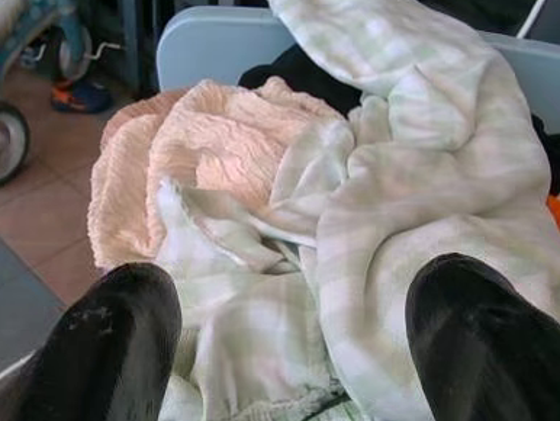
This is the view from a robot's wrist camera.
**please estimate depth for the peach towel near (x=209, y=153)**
It's roughly 32.1 centimeters from the lens.

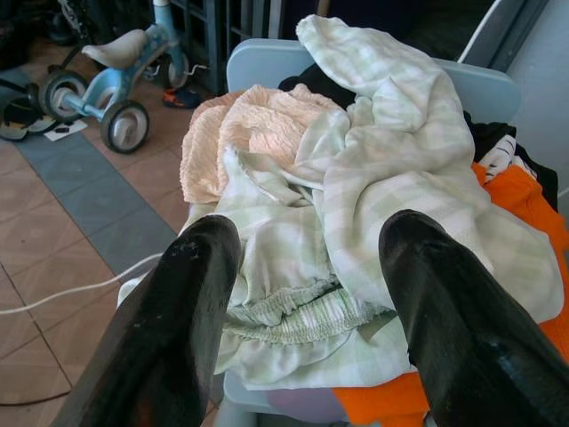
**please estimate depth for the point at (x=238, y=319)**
It's roughly 20.3 centimeters from the lens.

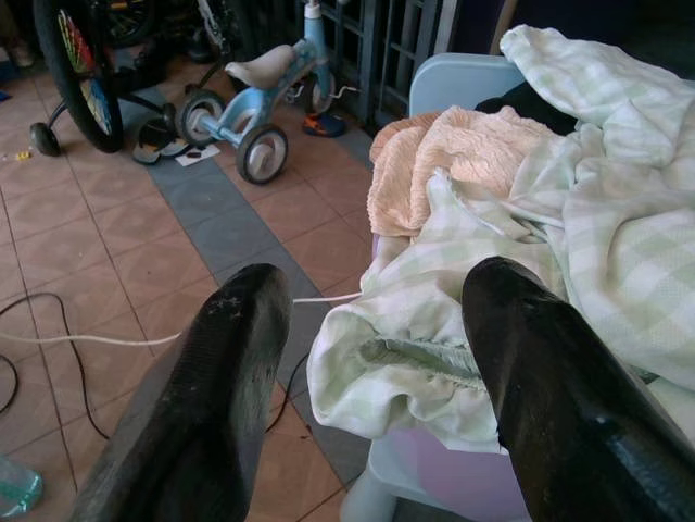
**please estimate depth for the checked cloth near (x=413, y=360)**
It's roughly 21.5 centimeters from the lens.

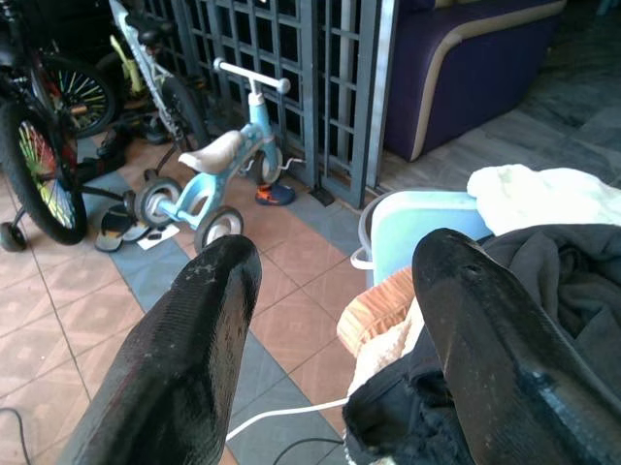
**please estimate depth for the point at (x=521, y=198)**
It's roughly 33.1 centimeters from the lens.

